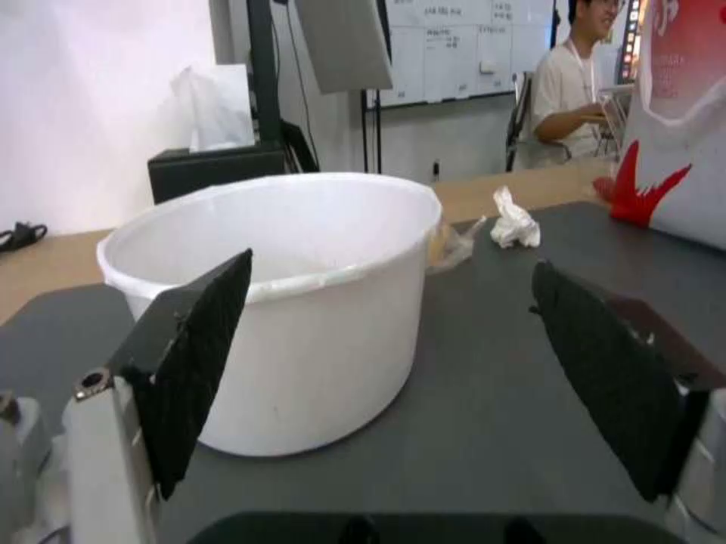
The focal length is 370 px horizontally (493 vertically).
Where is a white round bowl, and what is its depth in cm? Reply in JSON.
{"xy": [303, 302], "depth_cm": 17.6}
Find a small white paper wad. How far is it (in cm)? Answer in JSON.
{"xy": [516, 221], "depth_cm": 43.4}
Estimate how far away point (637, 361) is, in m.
0.080
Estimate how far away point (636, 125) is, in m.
0.466
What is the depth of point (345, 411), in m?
0.222
